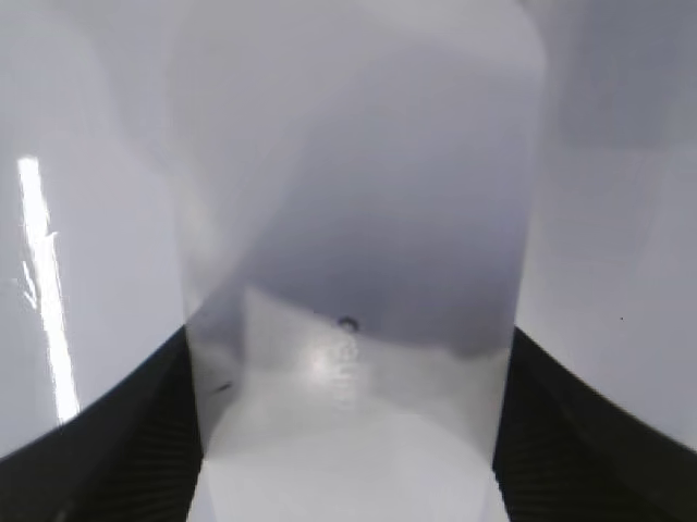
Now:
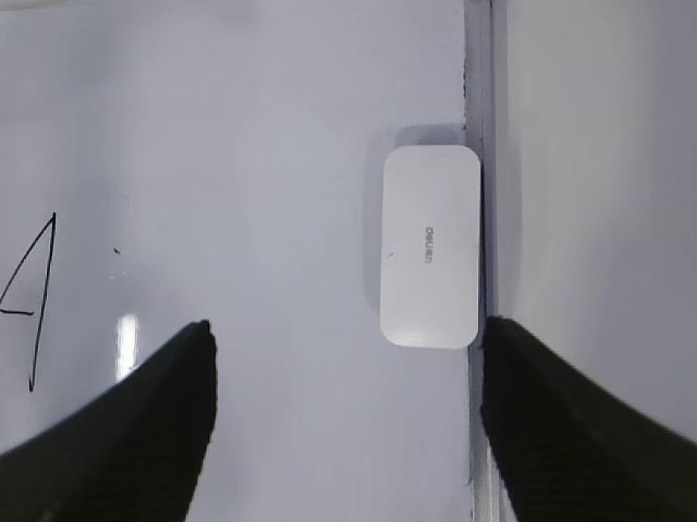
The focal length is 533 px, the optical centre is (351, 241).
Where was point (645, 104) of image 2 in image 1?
out of view
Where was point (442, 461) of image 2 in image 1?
out of view
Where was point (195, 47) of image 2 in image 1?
out of view
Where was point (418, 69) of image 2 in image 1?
out of view
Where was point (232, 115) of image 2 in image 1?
out of view
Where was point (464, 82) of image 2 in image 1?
out of view
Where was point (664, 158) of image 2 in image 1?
out of view
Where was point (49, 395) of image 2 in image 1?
out of view
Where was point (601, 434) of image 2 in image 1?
on the gripper
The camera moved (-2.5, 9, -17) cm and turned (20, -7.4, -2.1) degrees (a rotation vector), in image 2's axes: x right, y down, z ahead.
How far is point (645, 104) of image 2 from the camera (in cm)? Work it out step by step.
Match in image 1: out of view, so can't triangulate
Estimated depth: about 36.0 cm
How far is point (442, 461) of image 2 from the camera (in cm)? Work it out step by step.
Match in image 1: out of view, so can't triangulate
Estimated depth: about 36.0 cm
